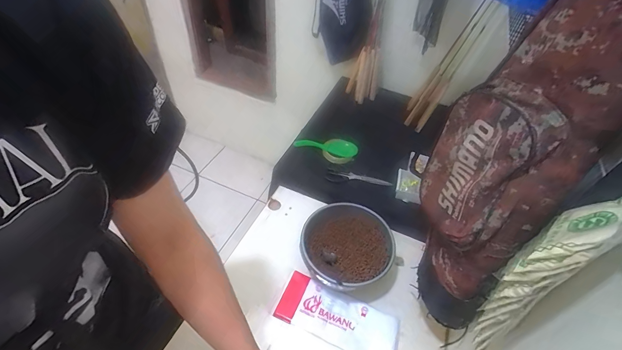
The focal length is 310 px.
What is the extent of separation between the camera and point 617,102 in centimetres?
28.3

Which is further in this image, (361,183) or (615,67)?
(361,183)

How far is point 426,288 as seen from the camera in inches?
22.42

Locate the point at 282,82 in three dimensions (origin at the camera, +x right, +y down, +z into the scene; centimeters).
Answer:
(-13.2, -43.0, 143.9)

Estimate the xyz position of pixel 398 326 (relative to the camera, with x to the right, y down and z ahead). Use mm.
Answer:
(181, 312, 641)

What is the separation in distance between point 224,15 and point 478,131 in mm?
1500

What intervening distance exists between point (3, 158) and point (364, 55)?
108.1 cm

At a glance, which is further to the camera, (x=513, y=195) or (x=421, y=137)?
(x=421, y=137)

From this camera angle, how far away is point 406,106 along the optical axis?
1179 mm

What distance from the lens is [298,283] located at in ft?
2.263

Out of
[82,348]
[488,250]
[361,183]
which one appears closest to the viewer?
[82,348]

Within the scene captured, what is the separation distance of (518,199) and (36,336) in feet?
1.704

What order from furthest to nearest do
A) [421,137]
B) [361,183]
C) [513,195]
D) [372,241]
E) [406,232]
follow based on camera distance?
[421,137] > [361,183] > [406,232] > [372,241] > [513,195]

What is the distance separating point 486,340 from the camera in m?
0.389

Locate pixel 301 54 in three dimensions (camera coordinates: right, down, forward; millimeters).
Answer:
(-38, -494, 1278)

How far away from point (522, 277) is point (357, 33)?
955 mm

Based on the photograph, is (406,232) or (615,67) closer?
(615,67)

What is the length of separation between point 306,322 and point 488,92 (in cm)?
52.9

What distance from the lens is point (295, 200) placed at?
33.99 inches

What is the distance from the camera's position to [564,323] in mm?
367

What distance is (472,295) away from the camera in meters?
0.487

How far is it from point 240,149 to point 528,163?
5.222ft

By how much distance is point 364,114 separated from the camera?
4.182 feet
